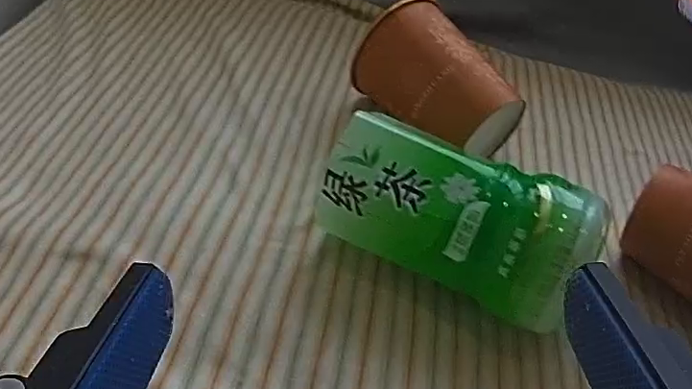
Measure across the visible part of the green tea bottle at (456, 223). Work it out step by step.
Actual span ≈ 5.2 cm
Opposite edges: (430, 277), (487, 162)
Span in pixels = √((487 - 430)² + (277 - 162)²) = 128 px
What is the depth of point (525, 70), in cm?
42.9
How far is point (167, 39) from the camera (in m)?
0.379
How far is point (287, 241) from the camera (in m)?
0.262
